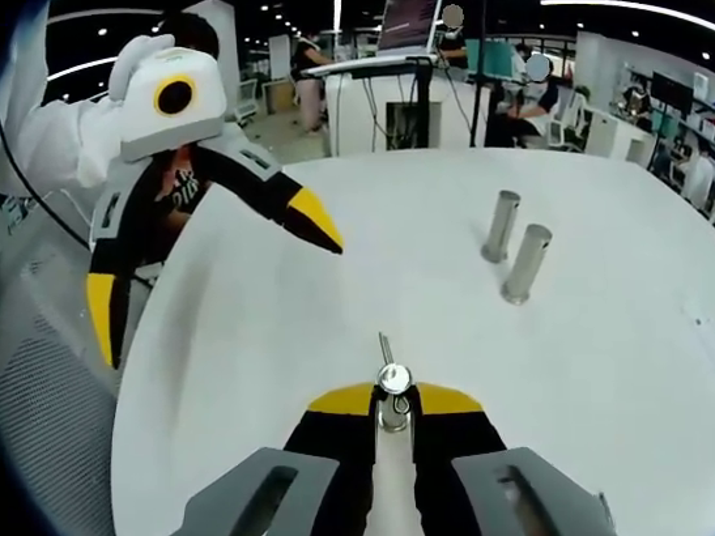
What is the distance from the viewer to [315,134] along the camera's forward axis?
130.67 inches

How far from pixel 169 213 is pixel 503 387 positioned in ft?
2.50

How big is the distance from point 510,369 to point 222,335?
0.698 feet

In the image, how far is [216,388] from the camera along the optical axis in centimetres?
16.3

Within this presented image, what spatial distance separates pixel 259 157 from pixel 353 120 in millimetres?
1856

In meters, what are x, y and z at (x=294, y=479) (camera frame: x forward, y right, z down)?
(0.049, -0.015, 0.048)

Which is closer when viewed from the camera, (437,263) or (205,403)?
(205,403)

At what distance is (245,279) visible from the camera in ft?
0.80

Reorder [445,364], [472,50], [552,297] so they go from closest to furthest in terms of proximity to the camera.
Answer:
1. [445,364]
2. [552,297]
3. [472,50]

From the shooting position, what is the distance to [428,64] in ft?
1.39

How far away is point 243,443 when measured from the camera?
0.441 ft

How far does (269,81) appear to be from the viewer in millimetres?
3976

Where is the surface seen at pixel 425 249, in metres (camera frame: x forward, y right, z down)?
(0.255, 0.064, -0.018)

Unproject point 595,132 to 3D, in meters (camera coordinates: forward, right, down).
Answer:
(1.926, 2.593, -1.505)

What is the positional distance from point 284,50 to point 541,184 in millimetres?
5277

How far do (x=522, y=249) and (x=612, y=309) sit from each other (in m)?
0.13

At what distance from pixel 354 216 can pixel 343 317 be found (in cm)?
13.9

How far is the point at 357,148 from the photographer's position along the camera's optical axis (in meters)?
1.90

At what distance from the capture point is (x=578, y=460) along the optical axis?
9.5 centimetres

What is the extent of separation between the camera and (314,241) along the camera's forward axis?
0.18 meters

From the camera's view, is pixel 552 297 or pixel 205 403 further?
pixel 552 297

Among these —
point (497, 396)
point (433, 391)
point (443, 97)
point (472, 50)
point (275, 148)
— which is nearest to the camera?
point (433, 391)

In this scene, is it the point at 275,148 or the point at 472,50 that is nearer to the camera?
the point at 472,50
